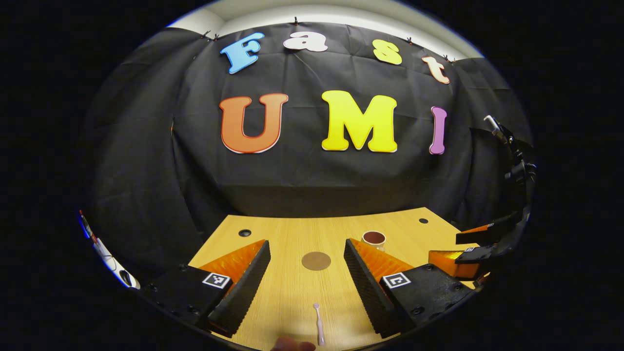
- nearer of the spot at (x=397, y=204) and the spot at (x=365, y=289): The spot at (x=365, y=289)
- depth to the spot at (x=387, y=274): 7.4 cm
- the spot at (x=387, y=273) vs the spot at (x=251, y=118) closest: The spot at (x=387, y=273)
